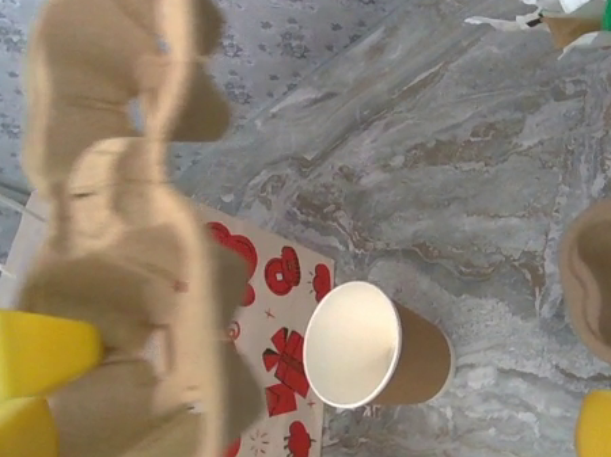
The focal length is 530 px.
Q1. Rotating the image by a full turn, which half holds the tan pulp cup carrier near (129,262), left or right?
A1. left

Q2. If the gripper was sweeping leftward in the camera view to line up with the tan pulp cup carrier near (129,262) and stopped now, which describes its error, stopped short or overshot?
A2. stopped short

